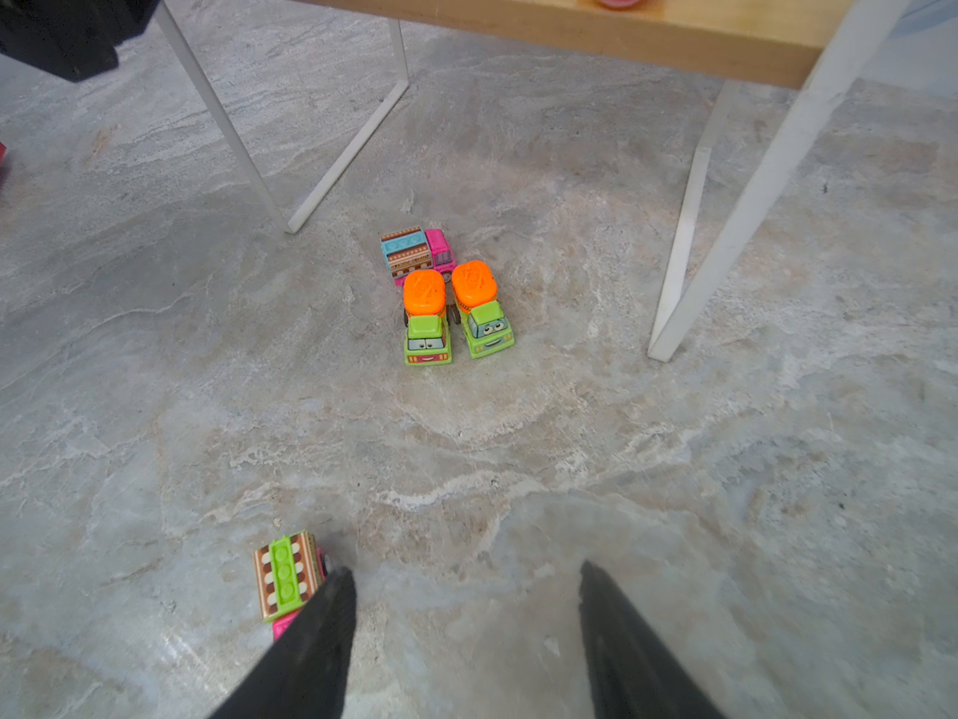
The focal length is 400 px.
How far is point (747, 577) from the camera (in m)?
0.20
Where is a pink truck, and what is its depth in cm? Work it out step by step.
Pixel: (411, 248)
Endpoints: (385, 259), (452, 251)
Apparent size = sqrt((452 - 385)^2 + (259 - 251)^2) = 67 px
Real size: about 4.5 cm
Depth = focal length * real size / apparent size = 400 * 4.5 / 67 = 26.9 cm
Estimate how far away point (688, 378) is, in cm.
25.0
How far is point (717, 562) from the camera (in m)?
0.20
